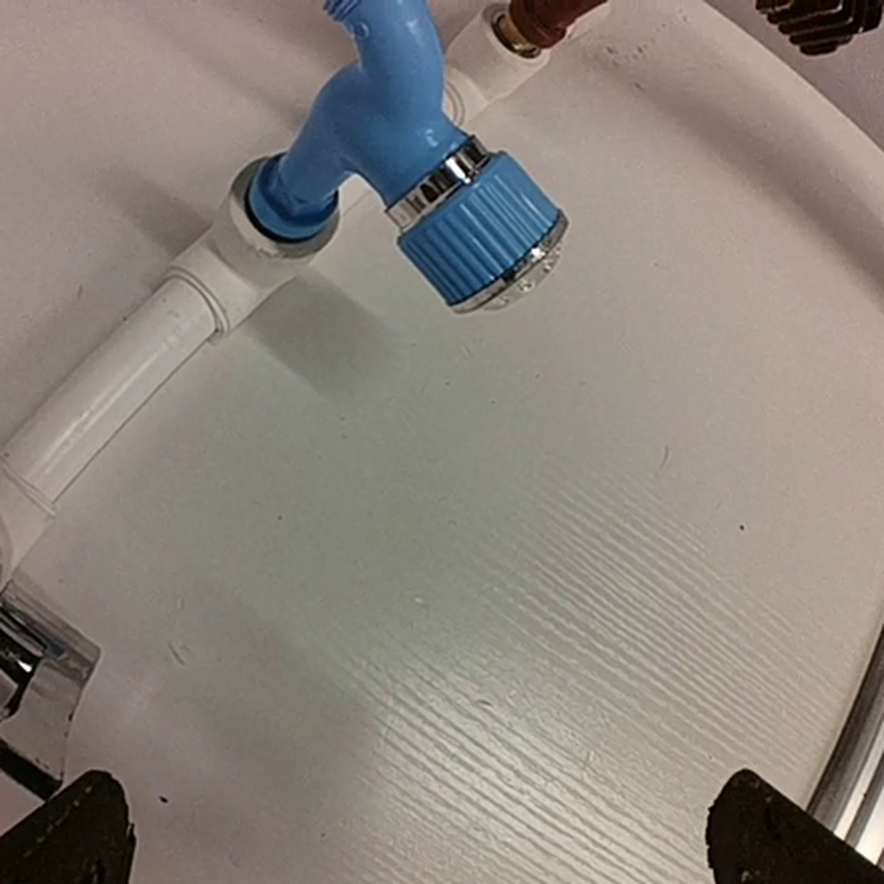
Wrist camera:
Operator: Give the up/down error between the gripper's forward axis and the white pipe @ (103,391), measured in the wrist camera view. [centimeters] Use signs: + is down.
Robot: -2.1
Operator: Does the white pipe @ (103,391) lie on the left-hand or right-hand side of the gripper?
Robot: left
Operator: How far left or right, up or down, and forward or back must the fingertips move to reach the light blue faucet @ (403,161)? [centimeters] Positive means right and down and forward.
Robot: -0.6, -8.8, +10.3
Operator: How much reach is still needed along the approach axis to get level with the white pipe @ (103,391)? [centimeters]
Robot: 13.6
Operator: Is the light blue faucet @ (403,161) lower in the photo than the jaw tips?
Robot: no
